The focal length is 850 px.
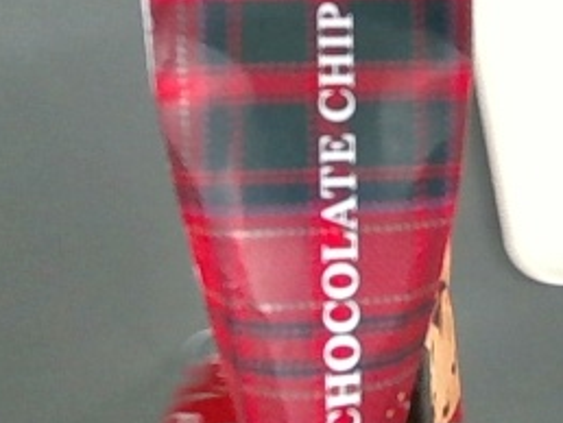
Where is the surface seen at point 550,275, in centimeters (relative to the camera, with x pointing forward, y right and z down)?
(47.7, 15.5, 3.7)

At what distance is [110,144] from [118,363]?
0.132m

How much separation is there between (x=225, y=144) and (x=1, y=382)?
46.6 centimetres

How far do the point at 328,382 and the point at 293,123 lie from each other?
3.4cm

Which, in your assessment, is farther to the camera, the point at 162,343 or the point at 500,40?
the point at 162,343

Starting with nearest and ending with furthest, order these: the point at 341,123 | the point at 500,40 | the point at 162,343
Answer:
1. the point at 341,123
2. the point at 500,40
3. the point at 162,343

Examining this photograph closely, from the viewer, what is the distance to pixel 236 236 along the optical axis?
109 mm

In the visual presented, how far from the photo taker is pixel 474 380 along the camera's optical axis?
51.0 centimetres

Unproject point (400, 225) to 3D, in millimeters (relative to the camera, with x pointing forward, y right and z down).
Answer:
(108, 15, 2)

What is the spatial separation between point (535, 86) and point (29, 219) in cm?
28.8

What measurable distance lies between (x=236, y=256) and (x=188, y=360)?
0.421 meters

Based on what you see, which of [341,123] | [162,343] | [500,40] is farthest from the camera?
[162,343]

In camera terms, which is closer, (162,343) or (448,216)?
(448,216)

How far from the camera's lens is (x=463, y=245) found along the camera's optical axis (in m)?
0.479

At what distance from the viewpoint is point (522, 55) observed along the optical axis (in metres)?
0.434

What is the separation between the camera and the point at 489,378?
0.509 meters

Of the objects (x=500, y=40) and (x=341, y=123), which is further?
(x=500, y=40)

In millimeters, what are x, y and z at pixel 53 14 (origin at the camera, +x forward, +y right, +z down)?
(453, -118, -104)

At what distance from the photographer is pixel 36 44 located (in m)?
0.460

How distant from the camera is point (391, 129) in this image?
10.5cm

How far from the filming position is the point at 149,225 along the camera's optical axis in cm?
49.1

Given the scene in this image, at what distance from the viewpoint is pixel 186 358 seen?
1.704 ft

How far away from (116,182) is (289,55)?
39.1 cm
